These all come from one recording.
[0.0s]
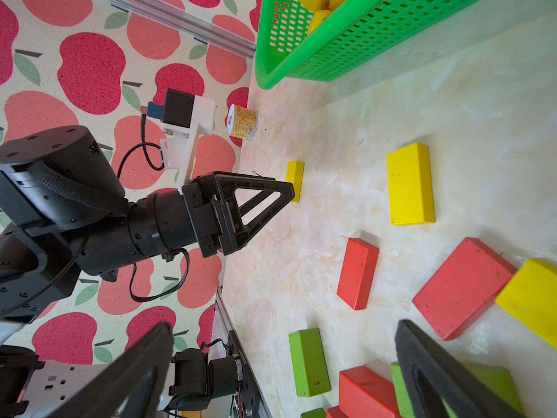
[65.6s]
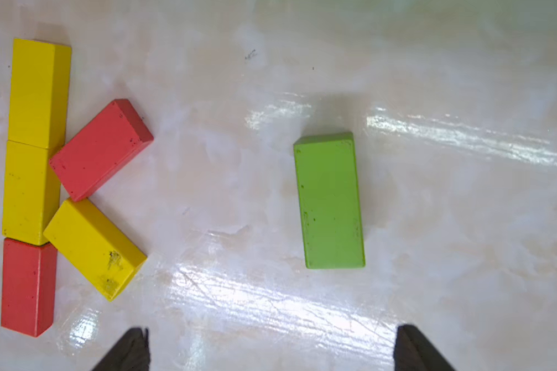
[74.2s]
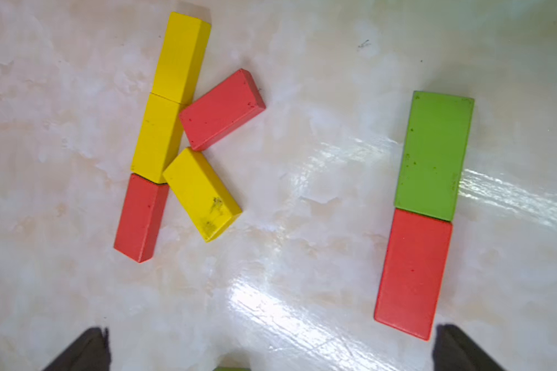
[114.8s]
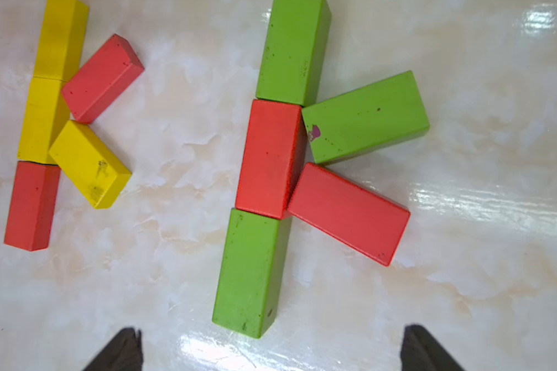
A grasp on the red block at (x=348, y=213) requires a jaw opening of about 3 cm.
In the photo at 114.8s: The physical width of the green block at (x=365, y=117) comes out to 3 cm.
